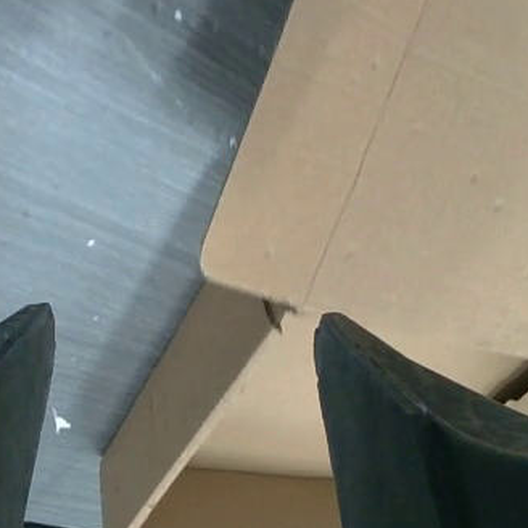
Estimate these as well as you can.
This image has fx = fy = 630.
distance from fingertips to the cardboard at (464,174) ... 0.131 m
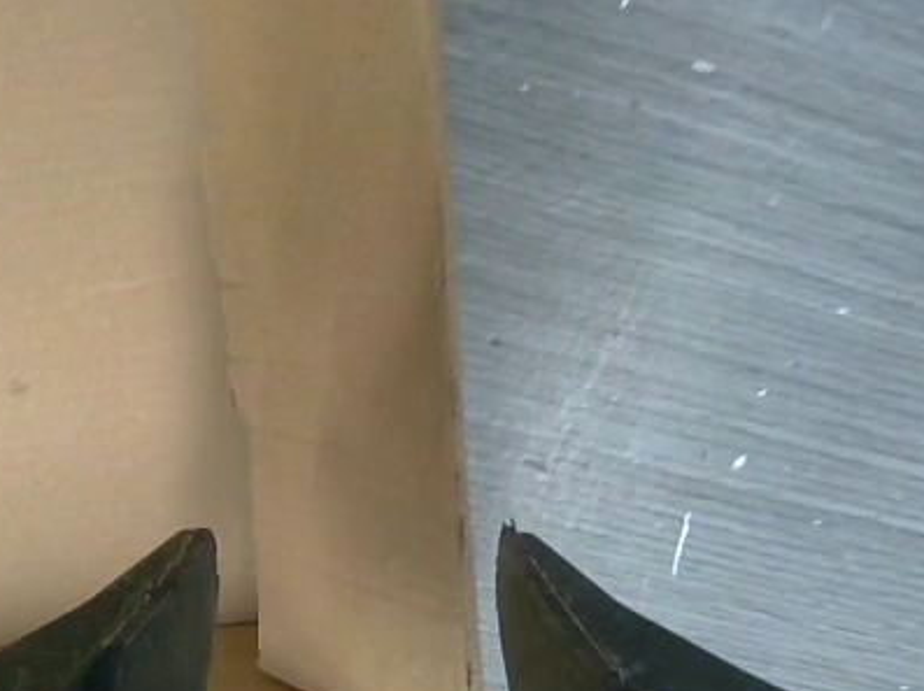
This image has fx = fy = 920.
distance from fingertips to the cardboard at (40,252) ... 0.107 m
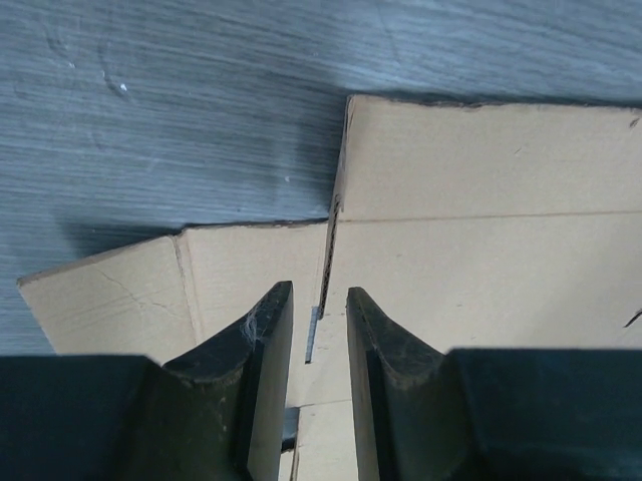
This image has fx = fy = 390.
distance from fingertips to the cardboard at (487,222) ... 0.104 m
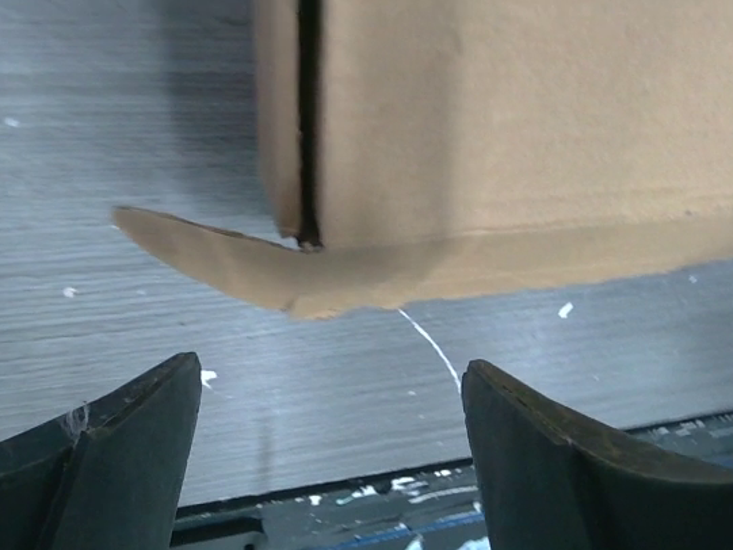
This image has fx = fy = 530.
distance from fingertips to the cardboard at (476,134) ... 0.071 m
